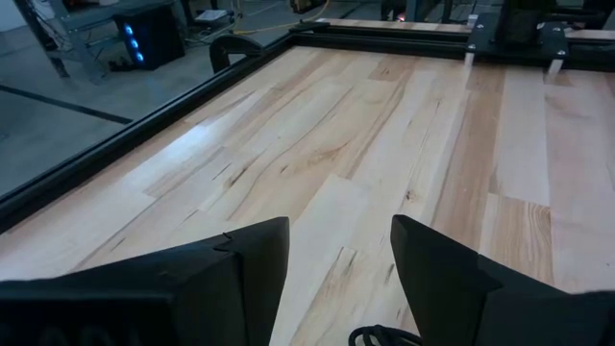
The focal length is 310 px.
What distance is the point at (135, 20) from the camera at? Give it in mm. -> 2945
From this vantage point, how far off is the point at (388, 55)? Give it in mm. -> 528
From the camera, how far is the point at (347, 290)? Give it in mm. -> 203
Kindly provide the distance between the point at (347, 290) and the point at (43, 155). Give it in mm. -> 2566
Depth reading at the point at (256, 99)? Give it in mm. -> 437
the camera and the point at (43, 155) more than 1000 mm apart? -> Yes
